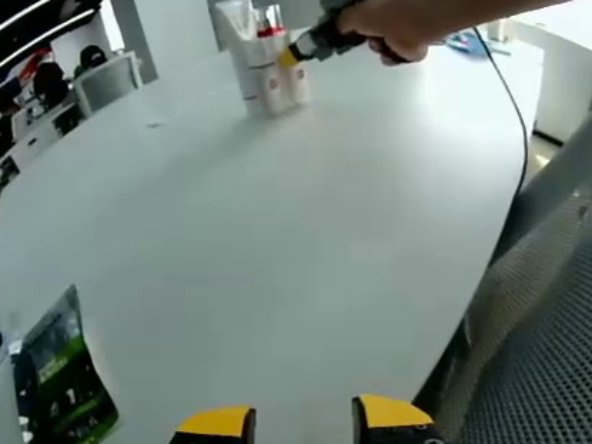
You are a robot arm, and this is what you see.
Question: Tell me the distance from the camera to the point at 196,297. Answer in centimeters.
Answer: 20.8 centimetres

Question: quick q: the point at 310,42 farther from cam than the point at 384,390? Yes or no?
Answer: Yes

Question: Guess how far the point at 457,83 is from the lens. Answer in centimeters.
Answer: 47.8 centimetres

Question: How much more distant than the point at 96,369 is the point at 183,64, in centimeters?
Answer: 232.3 centimetres

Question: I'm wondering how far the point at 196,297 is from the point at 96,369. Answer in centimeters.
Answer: 10.1 centimetres

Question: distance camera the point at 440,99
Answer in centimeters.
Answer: 41.7 centimetres

